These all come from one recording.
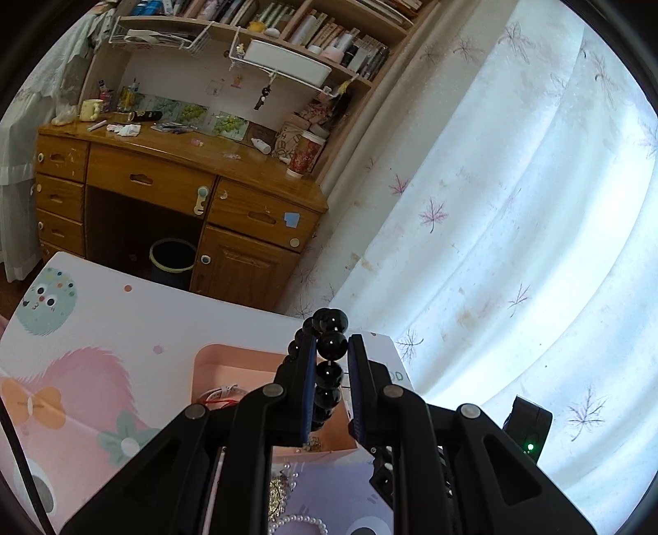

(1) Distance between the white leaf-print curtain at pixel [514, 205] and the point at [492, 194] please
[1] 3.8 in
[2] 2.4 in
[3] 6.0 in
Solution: [1]
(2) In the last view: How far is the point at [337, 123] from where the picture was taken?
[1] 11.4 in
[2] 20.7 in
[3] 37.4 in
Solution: [3]
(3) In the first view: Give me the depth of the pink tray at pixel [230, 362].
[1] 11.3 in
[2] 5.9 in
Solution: [1]
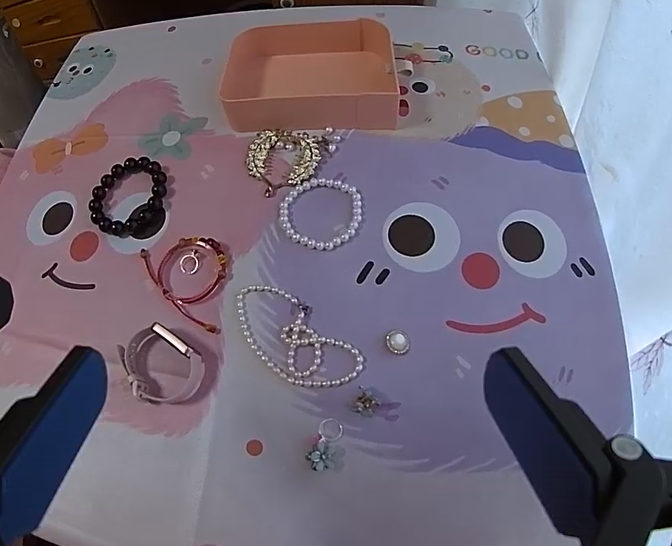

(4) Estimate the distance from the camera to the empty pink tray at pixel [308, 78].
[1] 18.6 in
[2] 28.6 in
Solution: [1]
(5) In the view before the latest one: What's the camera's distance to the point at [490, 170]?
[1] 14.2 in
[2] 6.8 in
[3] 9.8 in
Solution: [1]
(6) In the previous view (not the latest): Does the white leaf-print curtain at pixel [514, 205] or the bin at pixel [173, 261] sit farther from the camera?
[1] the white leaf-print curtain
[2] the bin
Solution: [2]
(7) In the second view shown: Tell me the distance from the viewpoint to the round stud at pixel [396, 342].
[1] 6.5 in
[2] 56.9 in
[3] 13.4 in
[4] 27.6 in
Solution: [3]
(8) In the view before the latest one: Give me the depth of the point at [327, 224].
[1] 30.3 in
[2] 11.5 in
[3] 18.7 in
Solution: [1]
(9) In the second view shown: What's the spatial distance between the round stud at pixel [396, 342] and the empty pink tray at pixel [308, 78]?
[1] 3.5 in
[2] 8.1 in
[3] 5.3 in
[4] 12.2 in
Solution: [4]
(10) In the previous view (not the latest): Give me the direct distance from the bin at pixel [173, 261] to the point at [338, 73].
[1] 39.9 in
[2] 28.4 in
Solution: [1]
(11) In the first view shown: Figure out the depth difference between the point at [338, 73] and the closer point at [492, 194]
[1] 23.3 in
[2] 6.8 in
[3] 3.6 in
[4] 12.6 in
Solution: [4]
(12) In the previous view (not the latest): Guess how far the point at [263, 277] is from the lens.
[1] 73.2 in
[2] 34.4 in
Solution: [2]
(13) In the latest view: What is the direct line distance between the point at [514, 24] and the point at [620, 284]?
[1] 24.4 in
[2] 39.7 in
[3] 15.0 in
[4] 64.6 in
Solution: [3]
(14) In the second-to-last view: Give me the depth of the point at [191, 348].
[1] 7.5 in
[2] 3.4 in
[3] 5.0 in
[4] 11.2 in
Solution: [4]
